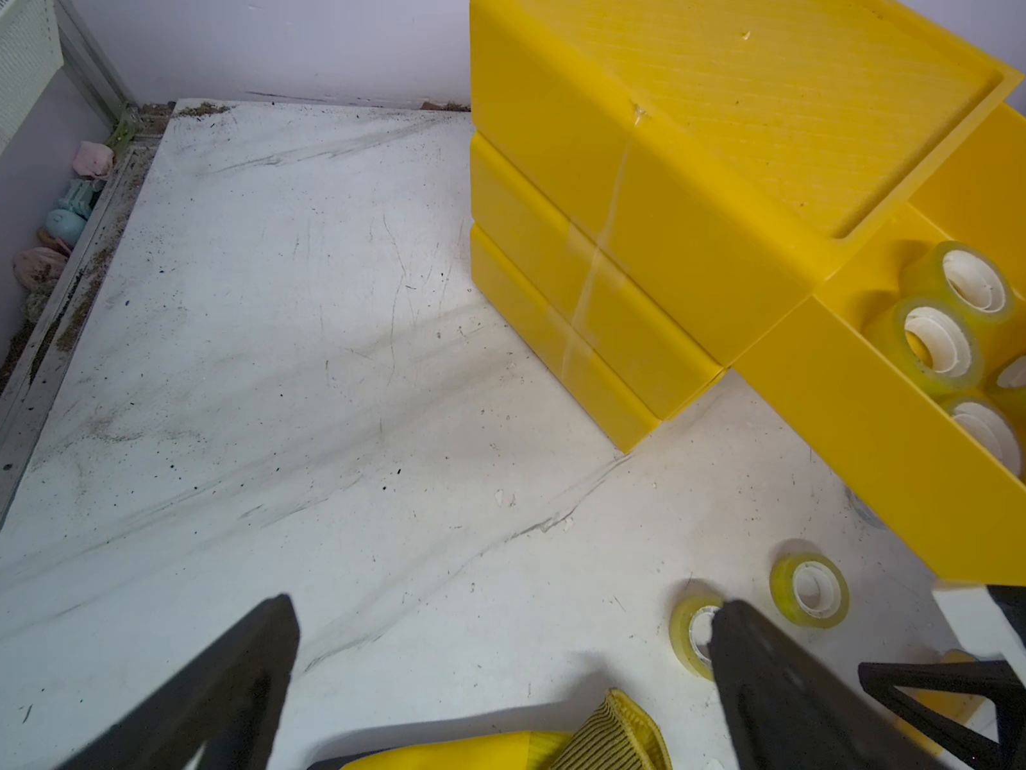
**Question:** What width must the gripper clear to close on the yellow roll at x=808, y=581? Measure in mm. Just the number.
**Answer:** 52

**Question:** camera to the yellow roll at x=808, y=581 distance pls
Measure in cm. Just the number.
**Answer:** 32.4

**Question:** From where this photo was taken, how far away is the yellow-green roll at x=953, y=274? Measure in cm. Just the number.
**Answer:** 24.0

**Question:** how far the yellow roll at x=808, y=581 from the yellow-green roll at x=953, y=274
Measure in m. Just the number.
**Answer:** 0.215

